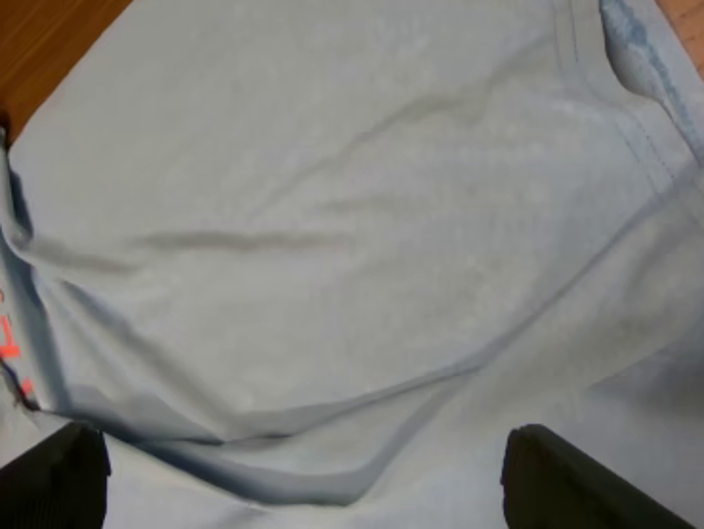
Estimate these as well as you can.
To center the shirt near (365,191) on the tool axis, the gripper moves 1 inch right and 1 inch down.
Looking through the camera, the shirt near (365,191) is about 11 inches away.
